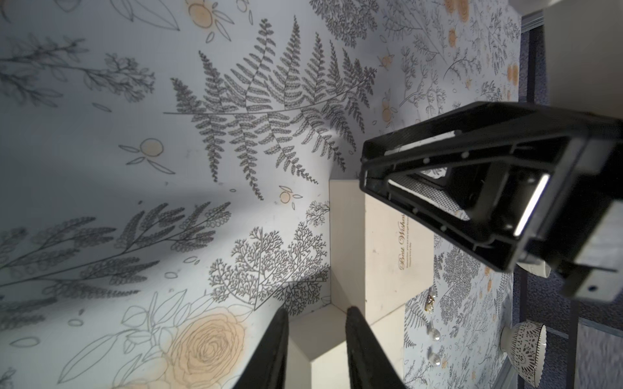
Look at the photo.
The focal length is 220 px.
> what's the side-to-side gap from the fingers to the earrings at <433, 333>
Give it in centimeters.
right by 15.1 cm
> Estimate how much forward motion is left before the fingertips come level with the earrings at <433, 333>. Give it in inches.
about 4.2 in
